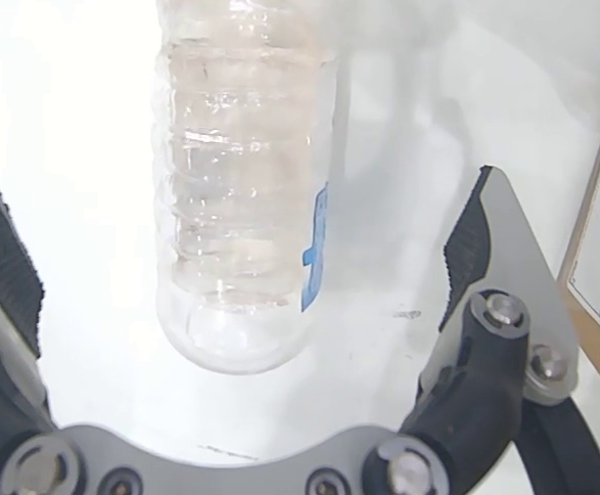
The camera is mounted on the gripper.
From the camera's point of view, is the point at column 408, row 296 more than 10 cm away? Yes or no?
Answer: Yes
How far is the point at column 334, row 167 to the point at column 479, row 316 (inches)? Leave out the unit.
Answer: 5.1
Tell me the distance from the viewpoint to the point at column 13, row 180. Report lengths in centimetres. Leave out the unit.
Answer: 22.0
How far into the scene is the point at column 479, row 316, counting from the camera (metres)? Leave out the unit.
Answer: 0.093
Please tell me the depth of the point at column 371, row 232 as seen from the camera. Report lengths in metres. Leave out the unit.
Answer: 0.232
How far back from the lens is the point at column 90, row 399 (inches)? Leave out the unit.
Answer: 11.7
